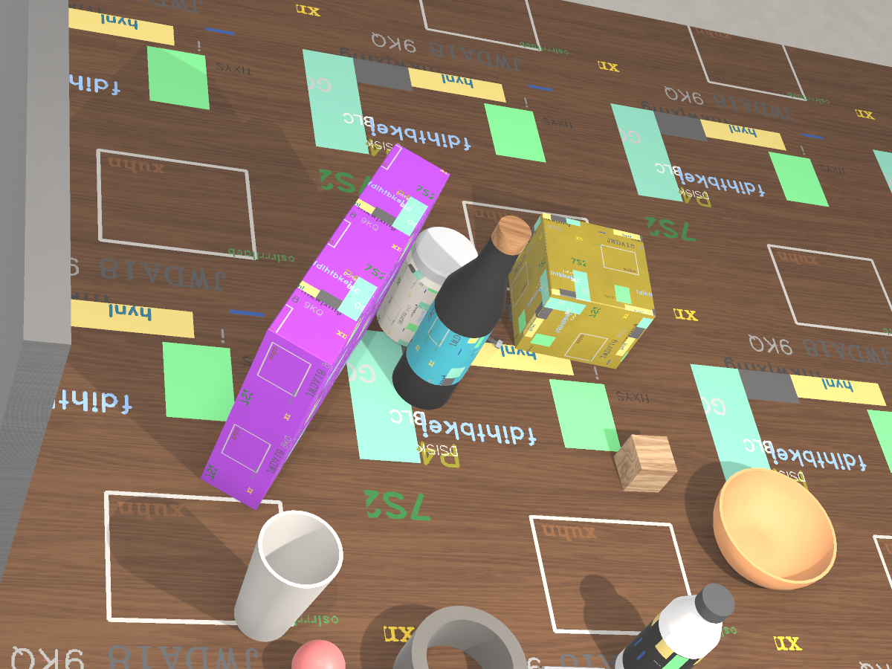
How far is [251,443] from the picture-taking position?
4.012 ft

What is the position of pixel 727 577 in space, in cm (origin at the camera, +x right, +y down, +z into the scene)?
(26.9, 23.2, 142.9)

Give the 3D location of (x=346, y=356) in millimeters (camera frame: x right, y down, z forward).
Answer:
(-89, 20, 1333)

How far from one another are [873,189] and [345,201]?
29.36 inches

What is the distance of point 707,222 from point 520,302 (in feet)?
1.105

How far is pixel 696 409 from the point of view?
5.091 ft

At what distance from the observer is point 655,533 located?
143.0cm

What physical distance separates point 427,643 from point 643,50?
0.969 metres

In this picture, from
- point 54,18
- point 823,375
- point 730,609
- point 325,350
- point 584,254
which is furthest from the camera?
point 823,375

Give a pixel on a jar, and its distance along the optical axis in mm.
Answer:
[422,280], 1386 mm

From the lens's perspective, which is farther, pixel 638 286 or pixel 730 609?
pixel 638 286

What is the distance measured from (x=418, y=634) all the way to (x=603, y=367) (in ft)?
1.416

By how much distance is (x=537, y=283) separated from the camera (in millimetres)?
1484

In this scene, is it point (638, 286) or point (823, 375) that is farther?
point (823, 375)

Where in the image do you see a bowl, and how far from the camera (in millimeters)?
(773, 530), 1479 millimeters

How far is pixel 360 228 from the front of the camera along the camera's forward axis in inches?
48.20

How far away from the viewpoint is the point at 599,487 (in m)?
1.438

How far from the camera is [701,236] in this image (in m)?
1.726

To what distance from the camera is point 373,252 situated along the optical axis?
1213 mm
